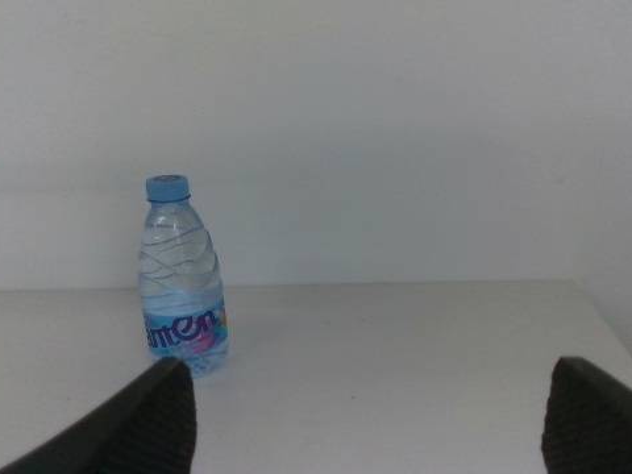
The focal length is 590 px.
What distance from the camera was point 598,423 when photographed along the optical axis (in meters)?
0.10

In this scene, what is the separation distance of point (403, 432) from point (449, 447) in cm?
3.4

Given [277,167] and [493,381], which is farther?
[277,167]

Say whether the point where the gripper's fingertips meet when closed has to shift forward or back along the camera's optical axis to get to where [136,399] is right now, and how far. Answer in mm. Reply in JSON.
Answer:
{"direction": "back", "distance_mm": 22}

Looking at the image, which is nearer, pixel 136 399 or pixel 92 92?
pixel 136 399

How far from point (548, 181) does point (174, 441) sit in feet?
1.88

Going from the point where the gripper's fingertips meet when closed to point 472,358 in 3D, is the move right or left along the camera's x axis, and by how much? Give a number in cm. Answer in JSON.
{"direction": "right", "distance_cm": 12.1}

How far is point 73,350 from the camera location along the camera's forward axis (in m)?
0.55

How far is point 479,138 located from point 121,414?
557 mm

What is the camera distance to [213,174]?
0.64 metres

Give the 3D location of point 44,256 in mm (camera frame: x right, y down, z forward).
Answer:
(-305, 21, 687)

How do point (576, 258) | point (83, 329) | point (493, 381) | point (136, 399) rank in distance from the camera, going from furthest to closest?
point (576, 258), point (83, 329), point (493, 381), point (136, 399)

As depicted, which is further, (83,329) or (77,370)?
(83,329)

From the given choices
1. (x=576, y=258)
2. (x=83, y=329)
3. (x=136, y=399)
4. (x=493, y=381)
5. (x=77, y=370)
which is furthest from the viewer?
(x=576, y=258)

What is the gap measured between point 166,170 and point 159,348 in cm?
22.5

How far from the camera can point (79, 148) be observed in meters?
0.64

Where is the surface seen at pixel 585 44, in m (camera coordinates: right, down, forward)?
(0.255, -0.182, 0.556)

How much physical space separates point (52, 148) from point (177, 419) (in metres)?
0.60

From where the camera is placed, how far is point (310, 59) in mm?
584

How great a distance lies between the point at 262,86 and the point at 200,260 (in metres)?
0.21

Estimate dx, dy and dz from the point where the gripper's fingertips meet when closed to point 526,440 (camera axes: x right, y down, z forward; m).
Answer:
(0.130, 0.105, 0.279)

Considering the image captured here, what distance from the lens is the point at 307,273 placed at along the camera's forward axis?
26.26 inches

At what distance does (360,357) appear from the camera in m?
0.51

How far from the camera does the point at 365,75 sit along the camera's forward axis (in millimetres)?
585

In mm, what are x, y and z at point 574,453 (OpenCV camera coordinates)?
(45, 38, 103)

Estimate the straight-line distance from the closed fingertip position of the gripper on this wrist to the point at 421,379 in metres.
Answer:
0.37

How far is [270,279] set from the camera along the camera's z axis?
0.67 m
